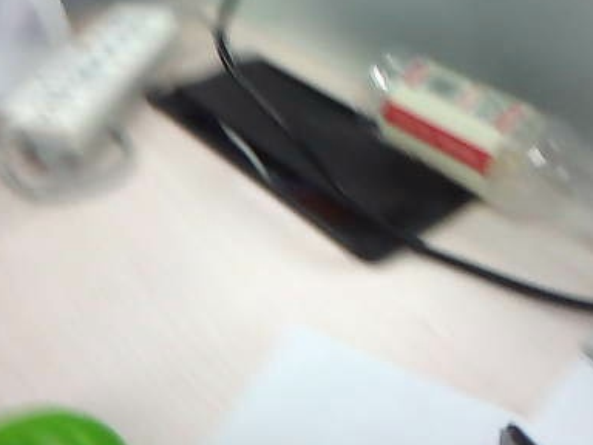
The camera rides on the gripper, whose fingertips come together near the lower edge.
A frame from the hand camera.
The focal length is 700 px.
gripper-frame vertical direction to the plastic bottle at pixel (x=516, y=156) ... down
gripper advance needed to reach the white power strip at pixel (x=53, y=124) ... 35.3 centimeters
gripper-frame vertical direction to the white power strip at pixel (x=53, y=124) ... down
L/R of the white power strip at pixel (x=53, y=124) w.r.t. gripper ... left
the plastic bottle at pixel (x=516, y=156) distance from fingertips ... 35.2 centimeters
